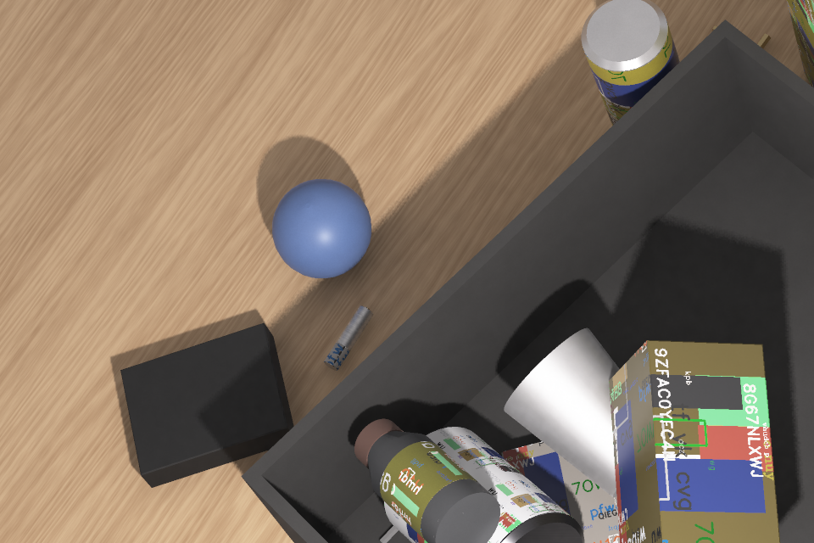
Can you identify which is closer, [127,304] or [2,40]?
[127,304]

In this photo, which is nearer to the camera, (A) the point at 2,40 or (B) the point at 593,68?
(B) the point at 593,68

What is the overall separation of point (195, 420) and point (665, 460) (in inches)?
13.95

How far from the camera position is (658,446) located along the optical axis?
152.7cm

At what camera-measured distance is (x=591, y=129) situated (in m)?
1.795

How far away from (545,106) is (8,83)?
38.9cm

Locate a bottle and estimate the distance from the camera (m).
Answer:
[426, 485], 1.560 m

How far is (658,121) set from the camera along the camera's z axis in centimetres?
166.8

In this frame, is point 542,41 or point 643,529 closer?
point 643,529

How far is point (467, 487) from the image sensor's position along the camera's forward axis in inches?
61.18

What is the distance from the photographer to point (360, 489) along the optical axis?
5.576 ft

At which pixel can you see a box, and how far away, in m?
(207, 405), 1.749 m

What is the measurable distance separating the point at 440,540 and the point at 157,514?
265 millimetres

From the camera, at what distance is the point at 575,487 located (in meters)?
1.661

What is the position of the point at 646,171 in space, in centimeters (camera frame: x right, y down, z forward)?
(14.7, -6.1, 169.7)

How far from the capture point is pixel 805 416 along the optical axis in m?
1.664

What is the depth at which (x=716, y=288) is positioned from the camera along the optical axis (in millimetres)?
1717

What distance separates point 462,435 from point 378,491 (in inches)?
3.08

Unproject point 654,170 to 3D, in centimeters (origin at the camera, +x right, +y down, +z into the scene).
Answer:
(15.3, -6.2, 170.3)
